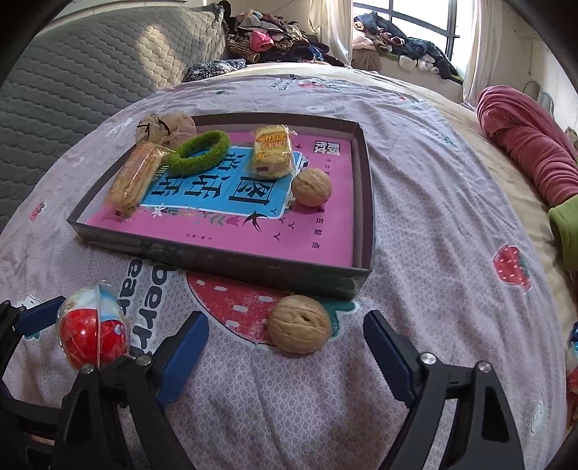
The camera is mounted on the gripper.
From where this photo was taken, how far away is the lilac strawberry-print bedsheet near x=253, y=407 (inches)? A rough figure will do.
Roughly 4 in.
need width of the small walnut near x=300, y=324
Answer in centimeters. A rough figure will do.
About 3 cm.
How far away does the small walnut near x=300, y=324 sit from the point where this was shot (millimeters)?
Close to 107 mm.
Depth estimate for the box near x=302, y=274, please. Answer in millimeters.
I'd say 126 mm.
